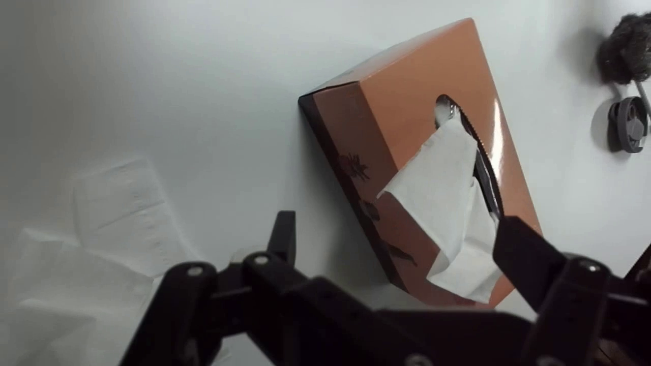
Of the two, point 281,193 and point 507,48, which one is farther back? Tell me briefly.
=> Probably point 507,48.
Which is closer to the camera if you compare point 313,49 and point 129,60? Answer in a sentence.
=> That would be point 129,60.
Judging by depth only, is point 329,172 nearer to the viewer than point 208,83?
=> No.
